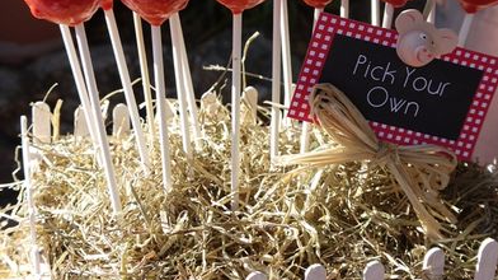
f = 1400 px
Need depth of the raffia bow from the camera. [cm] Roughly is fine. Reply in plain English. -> In camera coordinates, the raffia bow has a depth of 67 cm.
